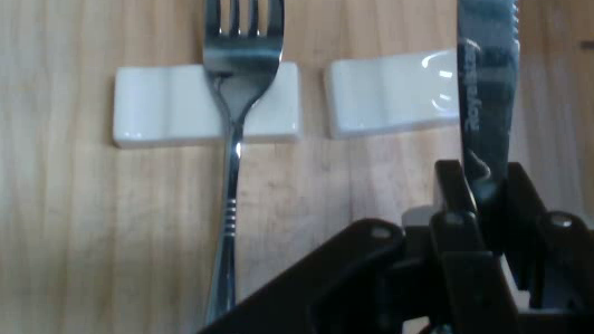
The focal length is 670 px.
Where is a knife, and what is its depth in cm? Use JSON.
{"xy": [488, 24], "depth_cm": 16.6}
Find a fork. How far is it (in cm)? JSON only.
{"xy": [241, 46], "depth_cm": 27.5}
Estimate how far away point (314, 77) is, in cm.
29.9
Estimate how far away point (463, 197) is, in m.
0.159
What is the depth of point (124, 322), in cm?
26.7
